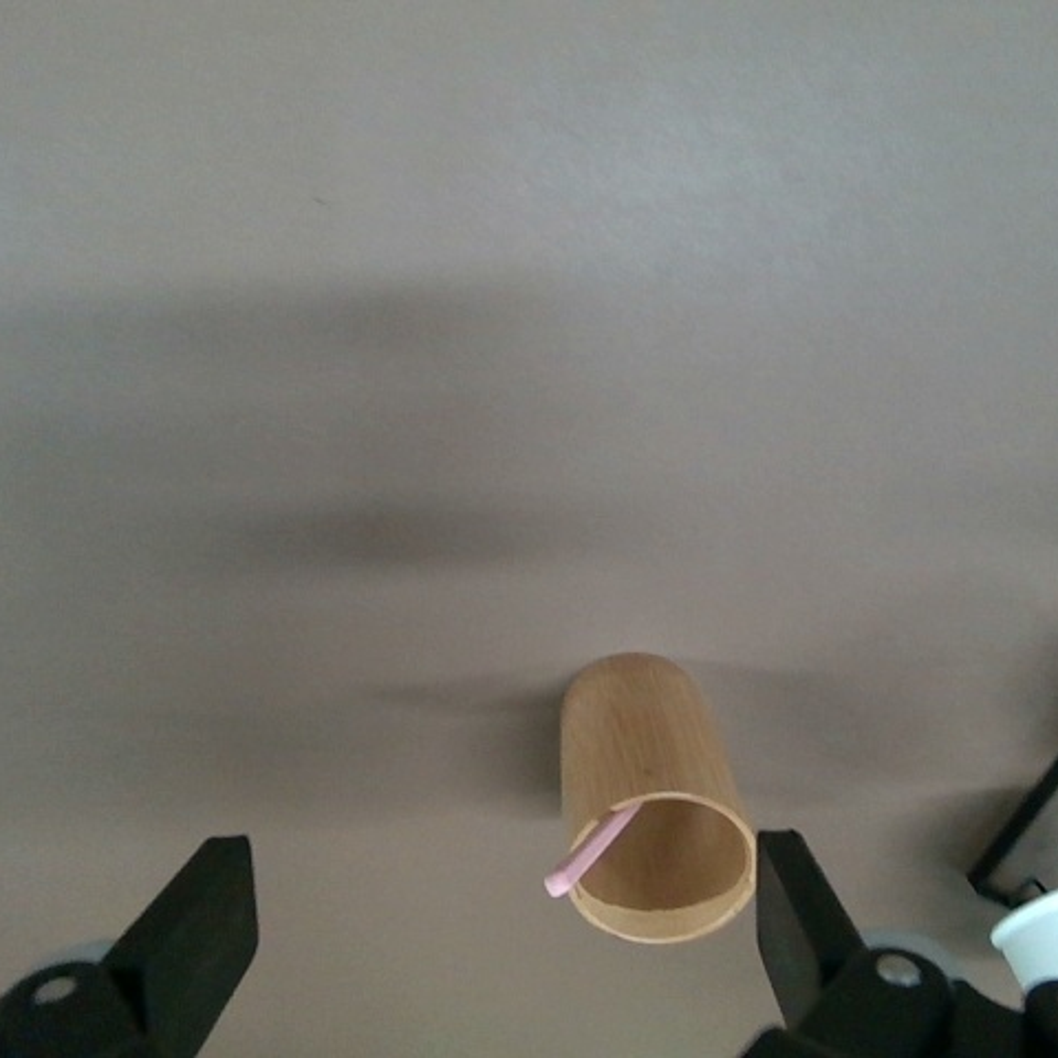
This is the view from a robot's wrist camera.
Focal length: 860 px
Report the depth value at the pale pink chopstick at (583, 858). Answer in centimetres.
34.8 centimetres.
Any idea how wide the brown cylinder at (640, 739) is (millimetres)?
74 millimetres.
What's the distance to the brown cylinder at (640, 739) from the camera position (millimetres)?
383 millimetres.
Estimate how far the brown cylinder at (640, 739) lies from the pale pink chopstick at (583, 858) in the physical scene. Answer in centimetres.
6.0 centimetres.
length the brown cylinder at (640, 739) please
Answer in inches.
5.5 inches.
